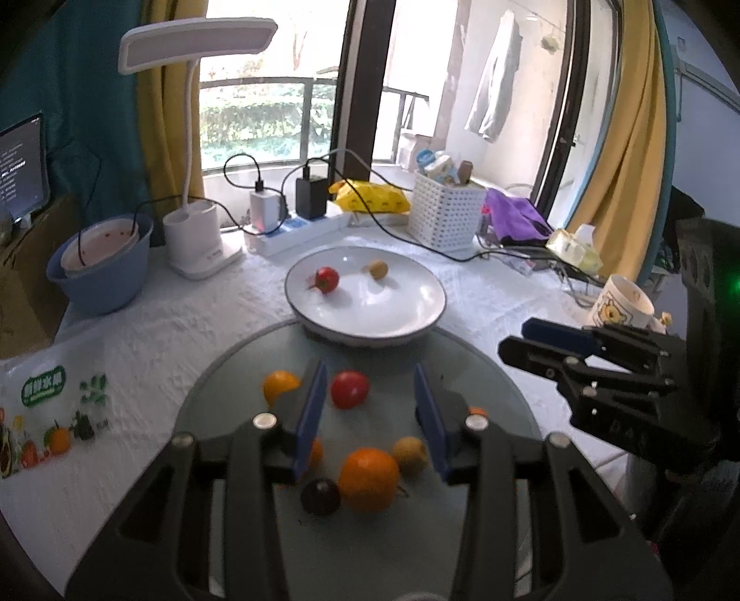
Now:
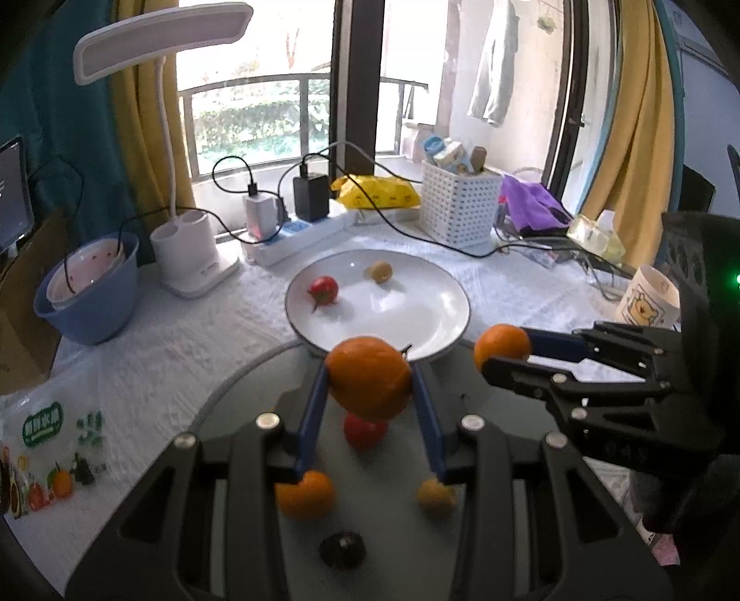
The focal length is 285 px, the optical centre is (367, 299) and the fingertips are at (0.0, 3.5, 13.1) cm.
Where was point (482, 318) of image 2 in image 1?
[457, 313]
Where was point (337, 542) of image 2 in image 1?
[314, 487]
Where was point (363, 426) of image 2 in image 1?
[347, 390]
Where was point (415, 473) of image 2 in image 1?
[392, 435]
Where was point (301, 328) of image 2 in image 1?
[302, 310]
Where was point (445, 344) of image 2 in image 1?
[417, 329]
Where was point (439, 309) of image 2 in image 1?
[419, 302]
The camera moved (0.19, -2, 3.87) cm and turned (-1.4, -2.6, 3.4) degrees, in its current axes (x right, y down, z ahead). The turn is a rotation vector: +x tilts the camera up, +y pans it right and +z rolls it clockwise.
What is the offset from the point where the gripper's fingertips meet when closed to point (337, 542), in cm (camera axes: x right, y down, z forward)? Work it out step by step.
Match in image 1: (314, 487)
Lens distortion: too large to triangulate
Depth by eye: about 11.2 cm
Right of the camera: about -1.7 cm
Down from the camera: about 13.3 cm
From the fingertips = (right, down, depth) - fingertips = (-1.7, 13.3, 11.2) - (0.0, 3.5, 13.1) = (-1.7, 9.8, -1.9) cm
If I closed now, would that point be between the fingertips? no
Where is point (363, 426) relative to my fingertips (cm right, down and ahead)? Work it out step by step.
Match in image 1: (347, 390)
Lens distortion: too large to triangulate
Depth by eye: about 17.1 cm
Right of the camera: about -0.2 cm
Down from the camera: about 8.2 cm
From the fingertips = (right, down, depth) - fingertips = (-0.2, 8.2, 17.1) - (0.0, 3.5, 13.1) = (-0.2, 4.7, 4.0) cm
If I closed now, would that point be between the fingertips? no
